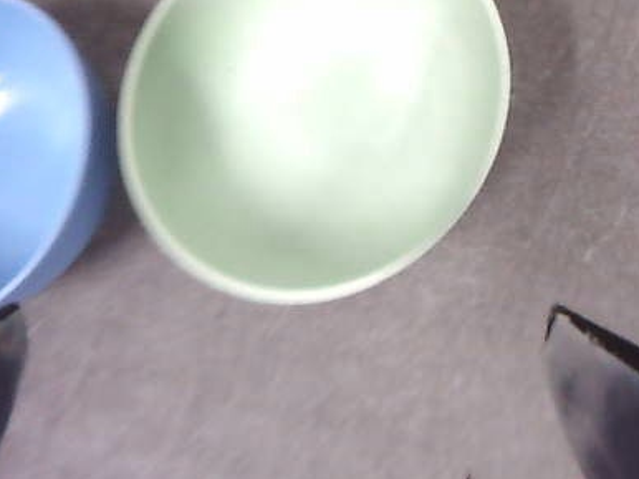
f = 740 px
- Estimate the camera's range to point (295, 469).
[A] 0.684 metres
[B] 1.053 metres
[C] 0.289 metres
[D] 0.444 metres
- [C] 0.289 metres
- Which is more close to camera, point (9, 396) or point (139, 466)?
[A] point (139, 466)
[B] point (9, 396)
- [B] point (9, 396)
- Of point (166, 80) and point (47, 126), which lies nearer to the camera?
[A] point (47, 126)
[B] point (166, 80)
- [B] point (166, 80)
- Check: point (532, 80) nearer than 0.65 metres to camera?
[A] No
[B] Yes
- [B] Yes
- Along the viewing direction, how far away is point (230, 67)?
[A] 0.148 metres
[B] 0.298 metres
[C] 0.210 metres
- [B] 0.298 metres
